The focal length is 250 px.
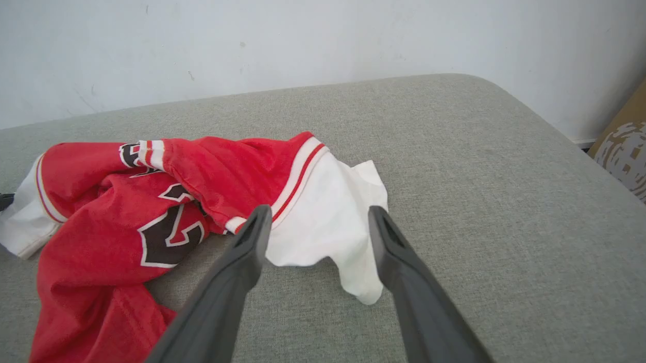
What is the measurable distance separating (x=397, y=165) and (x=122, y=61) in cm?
57.6

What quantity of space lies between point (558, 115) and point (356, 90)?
0.616 m

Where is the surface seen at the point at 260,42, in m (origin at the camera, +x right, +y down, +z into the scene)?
(-0.120, -0.269, 0.485)

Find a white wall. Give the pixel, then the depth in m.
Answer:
[250,37], 0.477 m

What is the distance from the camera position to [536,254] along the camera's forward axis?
18.9 cm

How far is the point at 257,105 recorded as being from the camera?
37.3cm

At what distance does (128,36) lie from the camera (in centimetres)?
46.0

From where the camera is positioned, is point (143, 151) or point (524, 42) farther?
point (524, 42)

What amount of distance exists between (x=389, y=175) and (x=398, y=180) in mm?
10

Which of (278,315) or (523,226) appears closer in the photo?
(278,315)

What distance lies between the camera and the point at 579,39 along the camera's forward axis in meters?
0.509

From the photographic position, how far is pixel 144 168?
185mm

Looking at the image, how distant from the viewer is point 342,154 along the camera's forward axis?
271 millimetres

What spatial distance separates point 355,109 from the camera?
0.343 m

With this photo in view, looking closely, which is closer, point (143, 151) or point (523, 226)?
point (143, 151)

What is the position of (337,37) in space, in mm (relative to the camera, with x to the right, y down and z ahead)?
(28, -278, 486)

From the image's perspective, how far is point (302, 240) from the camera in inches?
7.04

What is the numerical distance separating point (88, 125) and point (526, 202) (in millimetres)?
562
